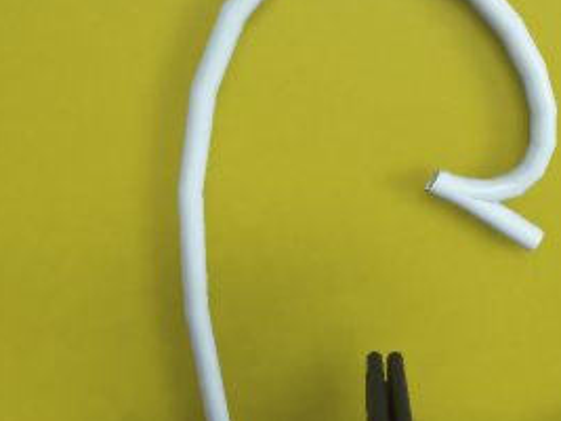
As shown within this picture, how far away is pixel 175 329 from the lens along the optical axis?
225mm

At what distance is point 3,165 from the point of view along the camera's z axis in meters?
0.213

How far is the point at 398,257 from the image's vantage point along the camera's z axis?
0.701 feet

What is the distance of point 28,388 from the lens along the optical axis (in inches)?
9.24

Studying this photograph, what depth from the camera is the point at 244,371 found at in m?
0.228

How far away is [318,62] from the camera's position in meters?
0.198

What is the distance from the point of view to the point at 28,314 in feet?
0.744
